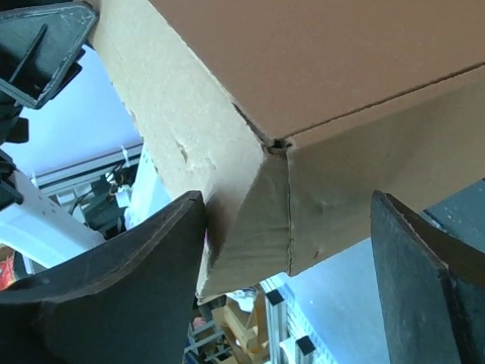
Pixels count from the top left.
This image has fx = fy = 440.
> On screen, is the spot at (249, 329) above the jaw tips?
No.
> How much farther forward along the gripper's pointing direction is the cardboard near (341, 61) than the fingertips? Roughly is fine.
4 centimetres or so.
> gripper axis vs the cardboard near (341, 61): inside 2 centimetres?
No.
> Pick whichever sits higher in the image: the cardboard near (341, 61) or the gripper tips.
In the image, the cardboard near (341, 61) appears higher than the gripper tips.
